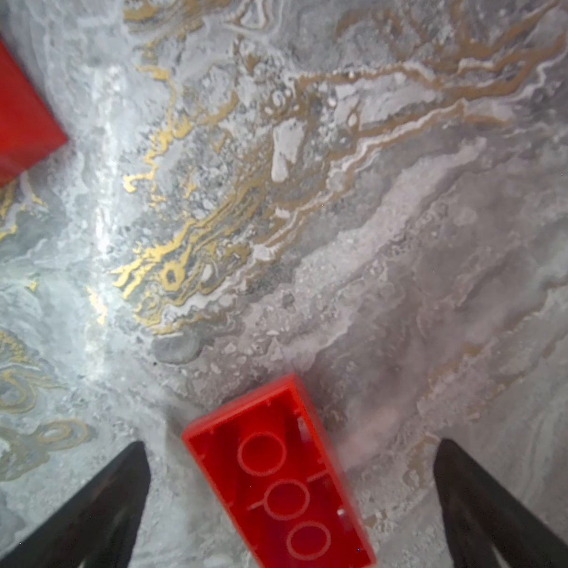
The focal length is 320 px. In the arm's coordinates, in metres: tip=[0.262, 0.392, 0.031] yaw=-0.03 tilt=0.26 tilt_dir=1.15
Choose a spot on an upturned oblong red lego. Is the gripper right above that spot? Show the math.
Upturned oblong red lego: pixel (277, 482)
Spot straight below the gripper: (285, 458)
Offset right in the image ≈ -0.002 m
Offset up in the image ≈ -0.002 m
Image right, in the arm's axes = (cos(yaw), sin(yaw)) = (cos(-0.03), sin(-0.03)) = (1.000, -0.030)
Image up, in the arm's axes = (-sin(yaw), cos(yaw)) = (0.030, 1.000)
Move = offset right × image right + offset up × image up = -0.002 × (1.000, -0.030) + (-0.002) × (0.030, 1.000) = (-0.002, -0.002) m
Target = tip + move = (0.262, 0.392) + (-0.002, -0.002) = (0.260, 0.390) m
Length of the move = √((-0.002)² + (-0.002)²) = 0.003 m
Lined up (within 0.02 m)? 0.003 < 0.02, so yes
